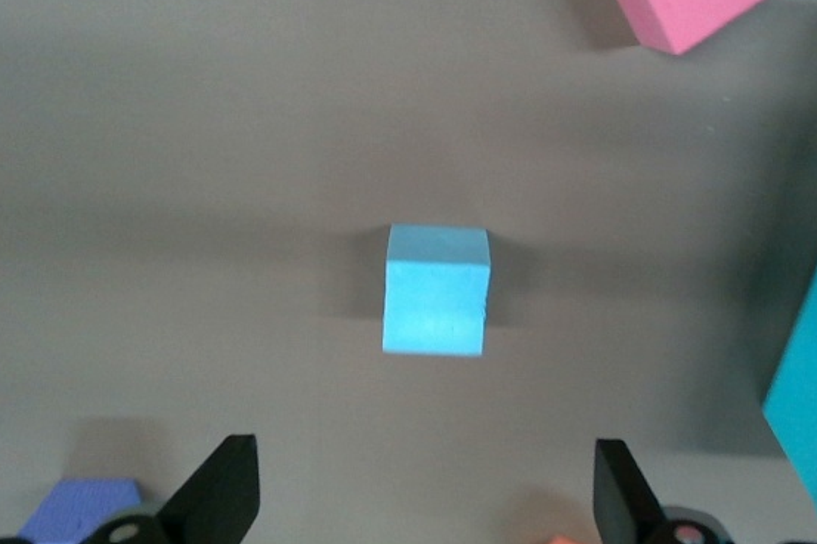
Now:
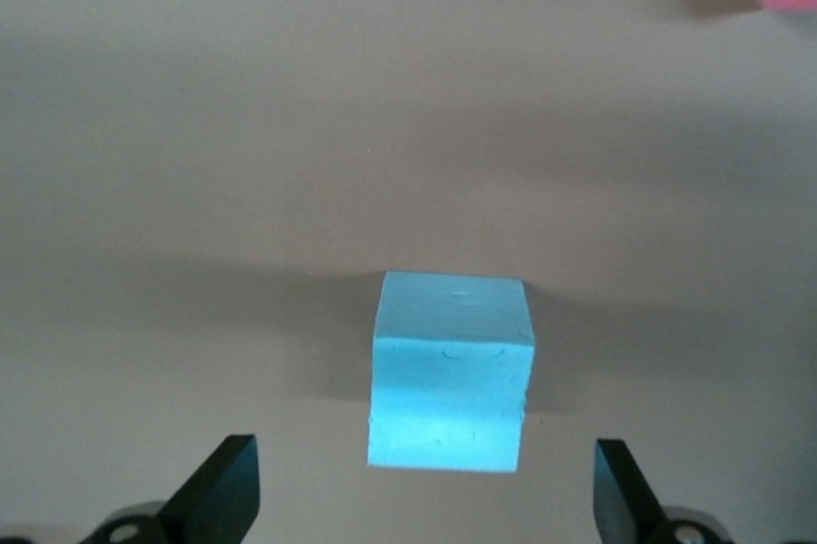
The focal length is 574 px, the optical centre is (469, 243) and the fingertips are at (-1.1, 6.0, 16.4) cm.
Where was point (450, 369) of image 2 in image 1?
[436, 284]
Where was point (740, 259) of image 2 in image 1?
[638, 213]
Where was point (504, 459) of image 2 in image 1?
[473, 345]
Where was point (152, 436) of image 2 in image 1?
[220, 347]
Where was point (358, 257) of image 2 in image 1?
[371, 215]
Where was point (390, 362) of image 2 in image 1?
[396, 280]
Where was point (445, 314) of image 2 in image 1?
[432, 249]
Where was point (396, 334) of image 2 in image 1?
[399, 259]
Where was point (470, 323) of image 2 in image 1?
[449, 253]
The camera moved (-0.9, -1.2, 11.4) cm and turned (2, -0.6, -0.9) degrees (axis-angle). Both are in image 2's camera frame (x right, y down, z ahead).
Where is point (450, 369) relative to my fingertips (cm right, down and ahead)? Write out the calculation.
In image 1: (436, 284)
Lens distortion: small
Corrected for the turn = (436, 284) rotated by (-2, 0.6, 0.9) degrees = (441, 304)
Parallax in y = 304 - 369 = -65 px
Pixels from centre = 304 - 243 = 61 px
Depth = (focal length * move down - pixels from centre * move ahead) / parallax = (574 * (-1.2) - 61 * 11.4) / (-65) = (-688.8 - 695.4) / (-65) = -1384.2 / (-65) = 21.3 cm
Right of the camera = (x - centre x) * depth / focal length = (450 - 469) * 21.3 / 574 = -0.7 cm
Down from the camera = (y - centre y) * depth / focal length = (369 - 243) * 21.3 / 574 = 4.7 cm
Offset = (right, down, depth) - fingertips = (-0.7, 4.7, 21.3) - (-1.1, 6.0, 16.4) = (0.4, -1.3, 4.9) cm
Would the fingertips close on that exact spot? no
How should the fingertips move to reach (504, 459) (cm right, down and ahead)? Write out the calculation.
In image 1: (473, 345)
Lens distortion: small
Corrected for the turn = (473, 345) rotated by (-2, 0.6, 0.9) degrees = (477, 366)
Parallax in y = 366 - 459 = -93 px
Pixels from centre = 366 - 243 = 123 px
Depth = (focal length * move down - pixels from centre * move ahead) / parallax = (574 * (-1.2) - 123 * 11.4) / (-93) = (-688.8 - 1402.2) / (-93) = -2091 / (-93) = 22.5 cm
Right of the camera = (x - centre x) * depth / focal length = (504 - 469) * 22.5 / 574 = 1.4 cm
Down from the camera = (y - centre y) * depth / focal length = (459 - 243) * 22.5 / 574 = 8.5 cm
Offset = (right, down, depth) - fingertips = (1.4, 8.5, 22.5) - (-1.1, 6.0, 16.4) = (2.5, 2.5, 6.1) cm
Would the fingertips close on that exact spot? no
